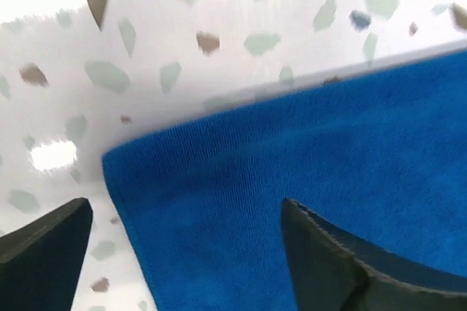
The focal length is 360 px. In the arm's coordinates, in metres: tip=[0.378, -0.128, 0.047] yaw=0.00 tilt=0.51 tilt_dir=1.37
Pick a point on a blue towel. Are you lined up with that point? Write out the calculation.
Blue towel: pixel (386, 152)
Going straight down, the gripper lands at: (179, 173)
Offset right in the picture ≈ 0.110 m
Offset up in the picture ≈ 0.006 m
Picture right, in the arm's axes = (cos(yaw), sin(yaw)) = (cos(0.00), sin(0.00)) = (1.000, 0.000)
Picture up, in the arm's axes = (-sin(yaw), cos(yaw)) = (0.000, 1.000)
Move = offset right × picture right + offset up × picture up = 0.110 × (1.000, 0.000) + 0.006 × (0.000, 1.000) = (0.110, 0.006) m
Goal = tip + move = (0.378, -0.128) + (0.110, 0.006) = (0.488, -0.122) m
Distance to move = √(0.110² + 0.006²) = 0.110 m
Lined up (within 0.02 m)? 0.110 ≥ 0.02, so no
